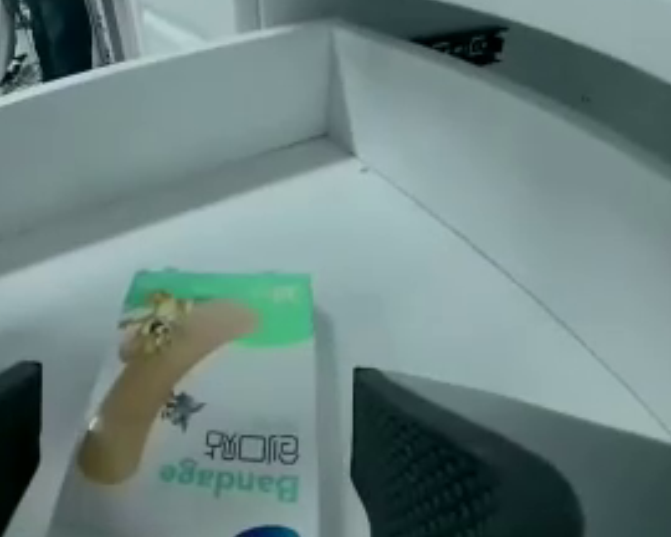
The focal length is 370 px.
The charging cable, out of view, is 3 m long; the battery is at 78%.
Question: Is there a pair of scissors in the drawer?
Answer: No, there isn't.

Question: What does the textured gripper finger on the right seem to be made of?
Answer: Black rubber or plastic

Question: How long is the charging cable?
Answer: 3 m

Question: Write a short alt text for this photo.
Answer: A robot gripper reaches over a bandage box lying in an open white drawer.

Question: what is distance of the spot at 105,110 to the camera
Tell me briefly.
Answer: Roughly 6.2 inches from the viewpoint.

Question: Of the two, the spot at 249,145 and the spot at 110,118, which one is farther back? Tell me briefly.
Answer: Probably the spot at 249,145.

